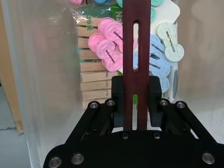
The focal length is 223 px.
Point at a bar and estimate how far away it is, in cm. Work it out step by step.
Location: (136, 9)
Opposite edges: (123, 27), (150, 27)
Span in the image = 150 - 123 = 27 px
Actual span ≈ 1.9 cm
Distance = focal length · actual span / span in the image = 223 · 1.9 / 27 = 15.7 cm
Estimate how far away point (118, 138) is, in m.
0.120
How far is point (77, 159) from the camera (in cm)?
10.9
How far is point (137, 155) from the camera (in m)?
0.110
